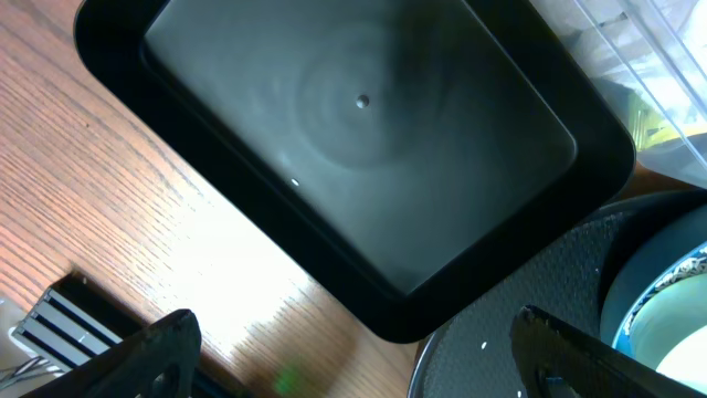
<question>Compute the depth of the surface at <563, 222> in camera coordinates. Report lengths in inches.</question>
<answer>The camera is 8.7 inches from the surface at <563, 222>.</answer>
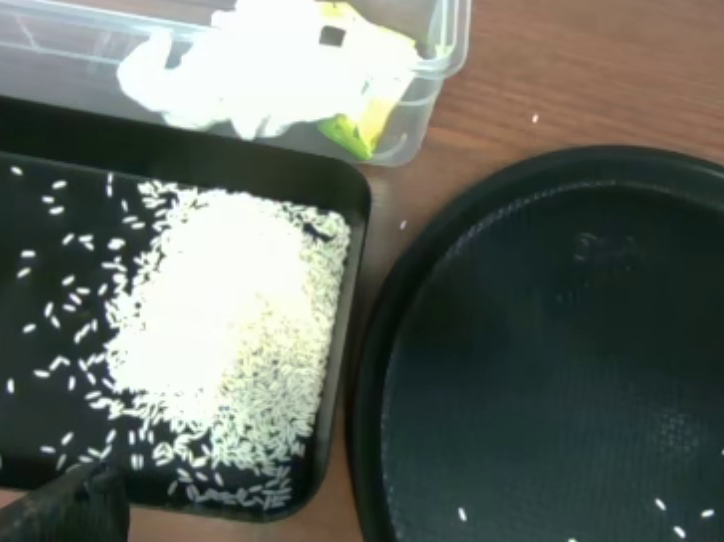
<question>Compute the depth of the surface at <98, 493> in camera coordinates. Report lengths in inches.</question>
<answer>The camera is 3.7 inches from the surface at <98, 493>.</answer>
